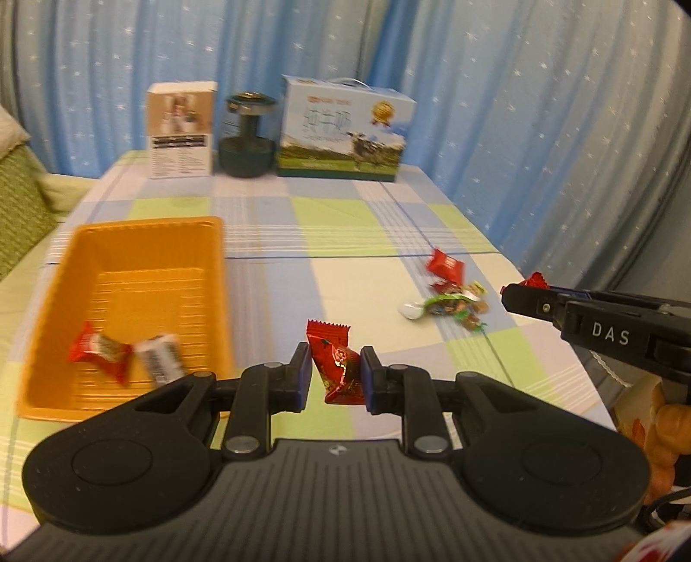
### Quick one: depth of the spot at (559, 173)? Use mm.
905 millimeters

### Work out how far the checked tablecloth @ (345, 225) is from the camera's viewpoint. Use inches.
21.8 inches

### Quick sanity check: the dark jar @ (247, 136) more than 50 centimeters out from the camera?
yes

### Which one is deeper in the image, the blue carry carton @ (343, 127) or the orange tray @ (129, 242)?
the blue carry carton

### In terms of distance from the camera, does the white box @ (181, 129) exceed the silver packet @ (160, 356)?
yes

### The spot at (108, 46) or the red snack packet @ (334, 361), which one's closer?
the red snack packet @ (334, 361)

